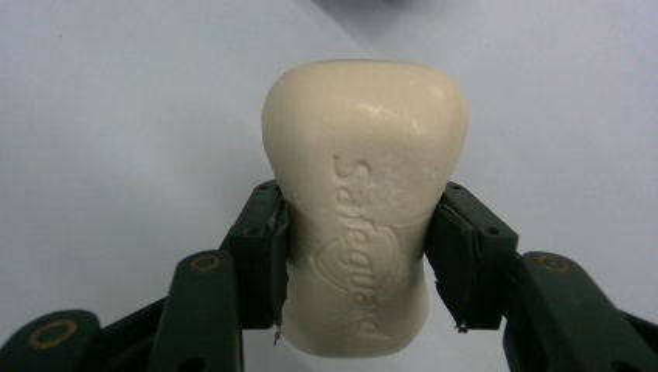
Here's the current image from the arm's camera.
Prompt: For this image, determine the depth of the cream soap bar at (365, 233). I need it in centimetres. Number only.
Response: 8.4

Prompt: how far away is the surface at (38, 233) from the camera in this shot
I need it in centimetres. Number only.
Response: 16.1

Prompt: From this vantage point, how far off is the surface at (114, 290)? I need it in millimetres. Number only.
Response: 163

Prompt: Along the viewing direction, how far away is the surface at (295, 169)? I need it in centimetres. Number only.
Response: 8.0

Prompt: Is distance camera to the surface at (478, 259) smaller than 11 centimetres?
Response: yes

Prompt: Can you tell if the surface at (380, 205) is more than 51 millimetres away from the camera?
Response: yes

